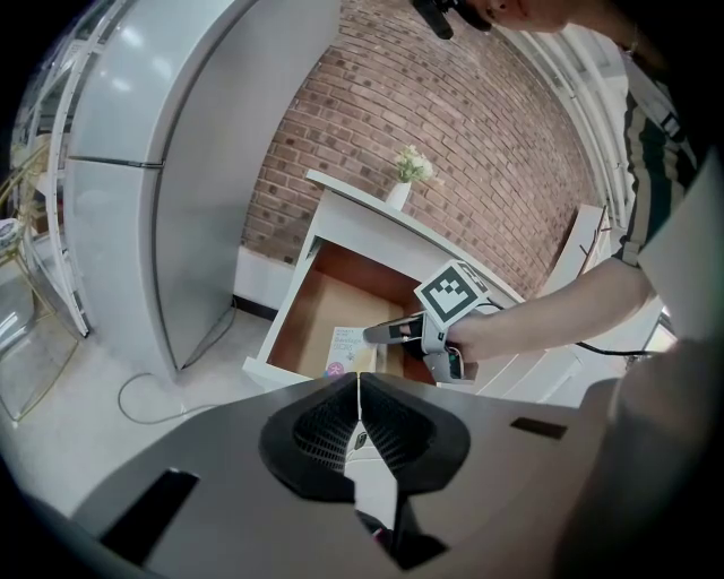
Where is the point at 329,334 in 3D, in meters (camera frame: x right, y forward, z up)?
(-0.069, 0.359, -0.092)

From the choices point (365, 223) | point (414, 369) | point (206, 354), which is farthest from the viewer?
point (206, 354)

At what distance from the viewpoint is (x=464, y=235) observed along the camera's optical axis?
0.900m

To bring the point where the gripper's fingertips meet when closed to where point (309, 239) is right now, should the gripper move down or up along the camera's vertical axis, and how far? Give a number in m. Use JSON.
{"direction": "up", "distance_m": 0.148}

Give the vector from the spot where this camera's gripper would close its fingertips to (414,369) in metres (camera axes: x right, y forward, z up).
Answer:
(0.106, 0.233, -0.115)

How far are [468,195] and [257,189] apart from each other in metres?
1.102

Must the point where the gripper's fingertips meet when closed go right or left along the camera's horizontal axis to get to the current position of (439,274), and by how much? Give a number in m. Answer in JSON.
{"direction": "right", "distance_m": 0.093}

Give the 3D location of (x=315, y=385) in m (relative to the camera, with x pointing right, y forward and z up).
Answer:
(-0.026, 0.087, -0.052)

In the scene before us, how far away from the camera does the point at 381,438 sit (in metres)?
0.084

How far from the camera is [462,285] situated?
19.3cm

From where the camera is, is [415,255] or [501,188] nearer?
[415,255]

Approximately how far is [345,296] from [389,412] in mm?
365

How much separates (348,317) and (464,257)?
0.278 m

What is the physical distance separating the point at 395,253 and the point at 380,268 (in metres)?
0.095

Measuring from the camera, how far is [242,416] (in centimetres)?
5.0

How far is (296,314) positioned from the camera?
350mm

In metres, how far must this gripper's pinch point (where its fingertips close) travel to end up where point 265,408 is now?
0.071

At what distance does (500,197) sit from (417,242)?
1.025 m

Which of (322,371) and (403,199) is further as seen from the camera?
(403,199)

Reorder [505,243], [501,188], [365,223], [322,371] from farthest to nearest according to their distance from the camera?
[505,243] → [501,188] → [322,371] → [365,223]

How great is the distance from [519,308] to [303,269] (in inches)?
13.19

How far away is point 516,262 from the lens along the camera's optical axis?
3.391 feet

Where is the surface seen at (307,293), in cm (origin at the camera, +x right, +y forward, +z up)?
(-12.8, 39.0, -0.4)

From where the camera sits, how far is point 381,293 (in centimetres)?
47.4

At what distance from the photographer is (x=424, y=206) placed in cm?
80.4

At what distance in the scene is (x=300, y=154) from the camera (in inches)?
24.77
